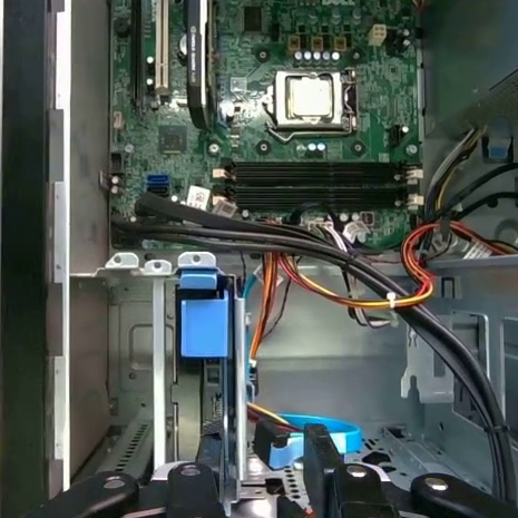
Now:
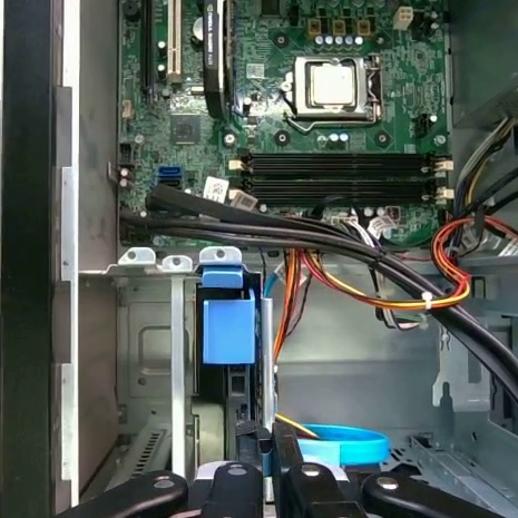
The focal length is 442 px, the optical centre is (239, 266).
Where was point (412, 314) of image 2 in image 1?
[383, 313]
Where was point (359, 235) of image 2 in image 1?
[333, 239]
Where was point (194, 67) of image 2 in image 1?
[181, 80]
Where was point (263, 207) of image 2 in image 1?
[245, 213]
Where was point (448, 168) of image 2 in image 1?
[418, 176]
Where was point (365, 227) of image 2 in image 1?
[340, 232]
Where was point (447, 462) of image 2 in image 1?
[415, 451]
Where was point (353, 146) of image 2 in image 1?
[330, 155]
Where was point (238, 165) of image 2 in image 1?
[222, 173]
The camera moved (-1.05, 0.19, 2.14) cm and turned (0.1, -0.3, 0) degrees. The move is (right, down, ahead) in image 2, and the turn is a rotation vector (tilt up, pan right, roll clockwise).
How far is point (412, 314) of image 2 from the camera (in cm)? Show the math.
Same point in image 1: (383, 313)
Lens distortion: small
Corrected for the turn = (383, 313) rotated by (-0.1, 0.3, 0) degrees = (386, 314)
Shift in x = 386 - 412 = -26 px
Pixels from centre = 386 - 239 = 147 px
Depth = (focal length · move right - pixels from centre · move ahead) / shift = (442 · (-1.05) - 147 · 2.14) / (-26) = (-464.1 - 314.58) / (-26) = -778.68 / (-26) = 29.9 cm
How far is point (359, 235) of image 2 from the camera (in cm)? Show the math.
Same point in image 1: (333, 239)
Lens distortion: small
Corrected for the turn = (333, 239) rotated by (-0.1, 0.3, 0) degrees = (335, 240)
Shift in x = 335 - 359 = -24 px
Pixels from centre = 335 - 239 = 96 px
Depth = (focal length · move right - pixels from centre · move ahead) / shift = (442 · (-1.05) - 96 · 2.14) / (-24) = (-464.1 - 205.44) / (-24) = -669.54 / (-24) = 27.9 cm
